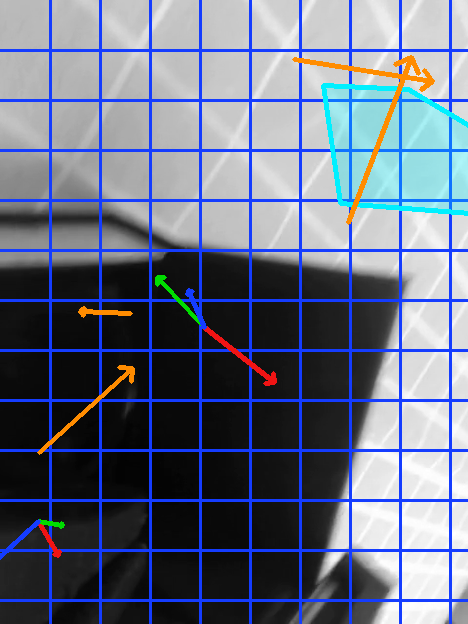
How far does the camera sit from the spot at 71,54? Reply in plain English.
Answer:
16.6 cm from the camera.
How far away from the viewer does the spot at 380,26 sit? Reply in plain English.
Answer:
Approximately 24.2 cm.
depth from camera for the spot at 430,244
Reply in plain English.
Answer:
About 32.9 cm.
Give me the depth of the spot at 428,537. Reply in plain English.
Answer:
Depth: 49.8 cm.
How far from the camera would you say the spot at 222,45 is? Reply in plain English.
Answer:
Roughly 19.6 cm from the viewpoint.
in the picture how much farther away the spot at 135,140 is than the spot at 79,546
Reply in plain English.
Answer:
10.3 cm.
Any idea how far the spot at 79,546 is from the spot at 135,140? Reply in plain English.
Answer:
It comes to 13.6 cm.
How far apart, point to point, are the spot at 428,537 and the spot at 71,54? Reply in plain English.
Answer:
That's roughly 47.4 cm.
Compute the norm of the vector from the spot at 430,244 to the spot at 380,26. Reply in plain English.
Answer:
Roughly 12.8 cm in a straight line.
